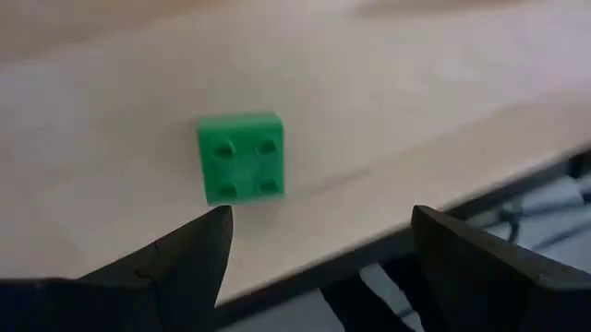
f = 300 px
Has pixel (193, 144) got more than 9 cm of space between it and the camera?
Yep.
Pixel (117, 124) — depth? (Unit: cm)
12.1 cm.
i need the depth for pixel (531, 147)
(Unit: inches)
7.8 in.
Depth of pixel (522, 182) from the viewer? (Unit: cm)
21.0 cm.
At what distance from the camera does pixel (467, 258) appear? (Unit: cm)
7.7 cm.
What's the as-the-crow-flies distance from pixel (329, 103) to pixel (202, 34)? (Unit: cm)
6.3 cm.
